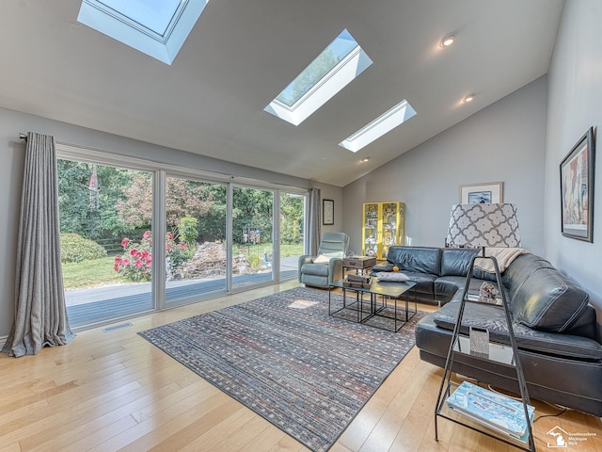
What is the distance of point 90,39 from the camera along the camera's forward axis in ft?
6.88

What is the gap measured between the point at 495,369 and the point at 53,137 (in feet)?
13.9

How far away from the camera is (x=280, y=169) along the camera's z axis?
17.0 ft

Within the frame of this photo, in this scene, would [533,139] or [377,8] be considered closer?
[377,8]

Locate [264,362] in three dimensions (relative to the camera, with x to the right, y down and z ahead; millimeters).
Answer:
(-311, 1166, 2318)

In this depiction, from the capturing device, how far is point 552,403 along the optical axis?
1655 millimetres

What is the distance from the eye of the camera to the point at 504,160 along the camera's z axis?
15.9ft

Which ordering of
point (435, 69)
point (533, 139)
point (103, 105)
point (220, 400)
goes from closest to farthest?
point (220, 400), point (103, 105), point (435, 69), point (533, 139)

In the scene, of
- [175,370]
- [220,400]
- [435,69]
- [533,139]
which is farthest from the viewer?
[533,139]

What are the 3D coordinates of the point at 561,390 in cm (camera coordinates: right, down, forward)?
(154, 97, 160)

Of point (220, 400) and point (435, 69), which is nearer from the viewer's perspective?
point (220, 400)

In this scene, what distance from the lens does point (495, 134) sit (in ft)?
16.2

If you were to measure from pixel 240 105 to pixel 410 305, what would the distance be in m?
3.59

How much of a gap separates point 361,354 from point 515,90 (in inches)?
207

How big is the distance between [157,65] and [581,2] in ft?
12.2

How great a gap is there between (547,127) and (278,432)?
558 cm

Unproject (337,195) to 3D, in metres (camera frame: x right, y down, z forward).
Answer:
(0.93, -0.79, 6.96)

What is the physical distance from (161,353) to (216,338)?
508 millimetres

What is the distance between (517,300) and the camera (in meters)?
2.29

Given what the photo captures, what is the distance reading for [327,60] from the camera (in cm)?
329

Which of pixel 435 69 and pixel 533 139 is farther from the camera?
pixel 533 139

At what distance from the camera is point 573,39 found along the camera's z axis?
2615 mm

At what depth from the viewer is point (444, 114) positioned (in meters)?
4.74
